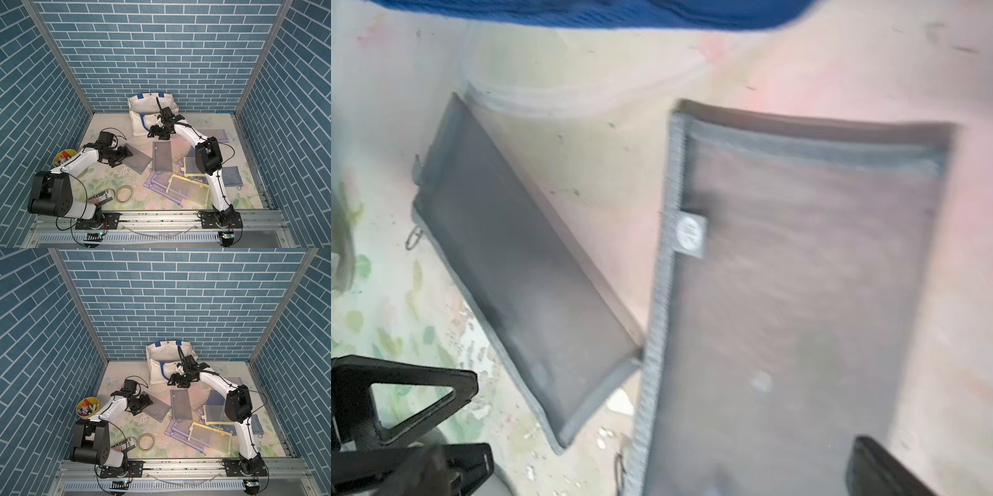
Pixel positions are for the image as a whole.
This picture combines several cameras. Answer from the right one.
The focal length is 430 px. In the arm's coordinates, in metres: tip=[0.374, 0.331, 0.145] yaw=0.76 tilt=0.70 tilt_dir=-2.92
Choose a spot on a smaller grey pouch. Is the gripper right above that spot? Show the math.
Smaller grey pouch: pixel (528, 266)
Where the gripper would land: (803, 299)
Error right in the image ~ -0.187 m
Error up in the image ~ -0.014 m, after correcting for the viewing angle (in raw pixels, the point is above the landing spot)
Image right, in the arm's axes = (cos(yaw), sin(yaw)) = (cos(0.76), sin(0.76)) = (0.725, 0.689)
Image up, in the arm's axes = (-sin(yaw), cos(yaw)) = (-0.689, 0.725)
Move = error right * image right + error up * image up = -0.187 * (0.725, 0.689) + (-0.014) * (-0.689, 0.725) = (-0.126, -0.139) m
Target = tip + move = (0.374, 0.331) + (-0.126, -0.139) = (0.248, 0.192) m
Length of the move = sqrt((-0.126)**2 + (-0.139)**2) = 0.188 m
Lined up (within 0.02 m)? 0.188 >= 0.02, so no
